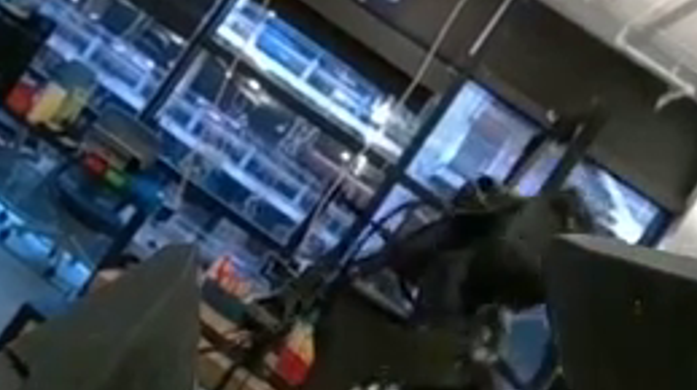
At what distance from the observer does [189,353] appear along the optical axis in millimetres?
96

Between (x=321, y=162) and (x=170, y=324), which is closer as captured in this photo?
(x=170, y=324)

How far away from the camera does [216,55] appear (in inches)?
188.12

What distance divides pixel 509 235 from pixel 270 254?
13.830 feet

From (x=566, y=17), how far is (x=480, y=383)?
4.814 metres

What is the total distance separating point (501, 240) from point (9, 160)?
4480 millimetres

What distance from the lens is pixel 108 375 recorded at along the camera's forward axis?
71mm

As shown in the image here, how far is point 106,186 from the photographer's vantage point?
458.2cm

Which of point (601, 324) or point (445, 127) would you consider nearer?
point (601, 324)

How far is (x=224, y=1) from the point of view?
15.801 ft

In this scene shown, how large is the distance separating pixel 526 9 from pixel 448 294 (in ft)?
15.338

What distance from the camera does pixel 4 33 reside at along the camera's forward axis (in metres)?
4.484

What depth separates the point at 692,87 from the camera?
5.002m

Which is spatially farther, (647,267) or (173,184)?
(173,184)

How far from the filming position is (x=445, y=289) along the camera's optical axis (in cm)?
60.9

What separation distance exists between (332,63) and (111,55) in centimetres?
122.5

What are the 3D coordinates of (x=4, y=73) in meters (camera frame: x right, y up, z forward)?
(-1.833, 0.642, 4.484)

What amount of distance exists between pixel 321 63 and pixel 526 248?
14.410ft

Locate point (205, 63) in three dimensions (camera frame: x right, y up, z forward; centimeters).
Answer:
(-79.7, 73.4, 476.9)

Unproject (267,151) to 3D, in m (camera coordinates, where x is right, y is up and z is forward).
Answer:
(-0.450, 0.240, 4.770)

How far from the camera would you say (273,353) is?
220.7 centimetres
